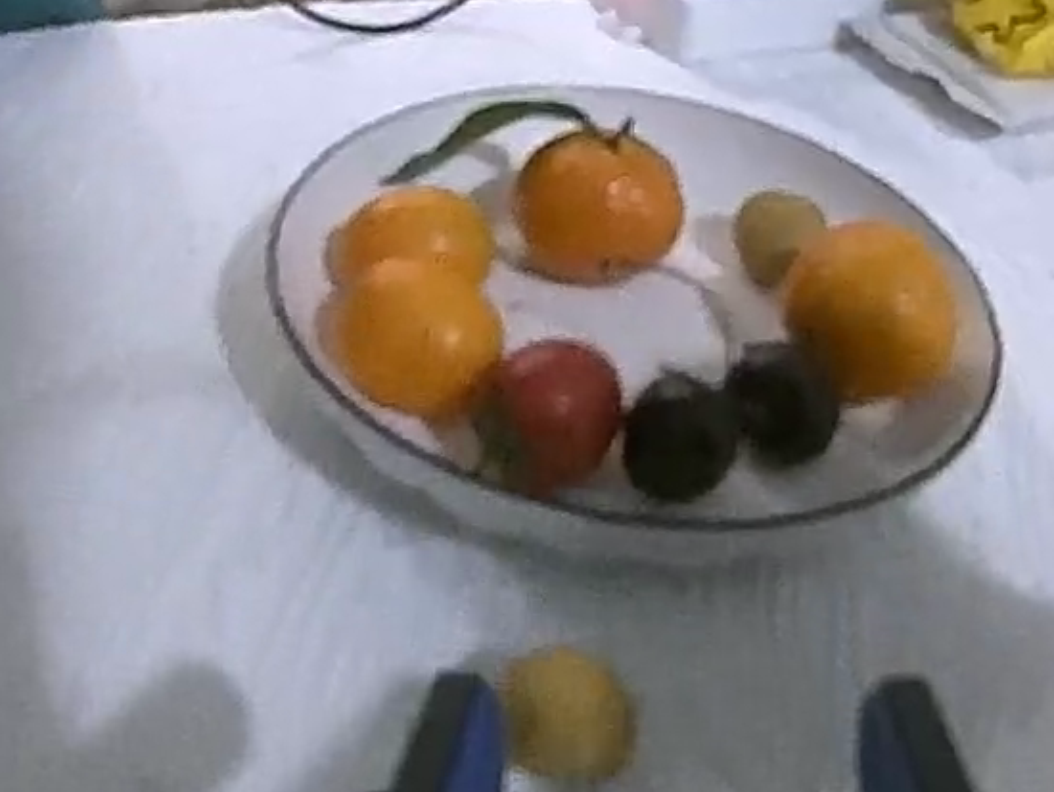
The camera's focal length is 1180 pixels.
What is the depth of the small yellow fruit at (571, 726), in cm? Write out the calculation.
True size: about 2.5 cm
Endpoints: (555, 648), (585, 787)
Size in pixels = sqrt((585 - 555)^2 + (787 - 648)^2) = 142 px
Distance = focal length * true size / size in pixels = 1180 * 2.5 / 142 = 20.8 cm
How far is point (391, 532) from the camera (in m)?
0.239
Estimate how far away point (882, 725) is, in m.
0.112
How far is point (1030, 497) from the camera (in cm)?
28.4
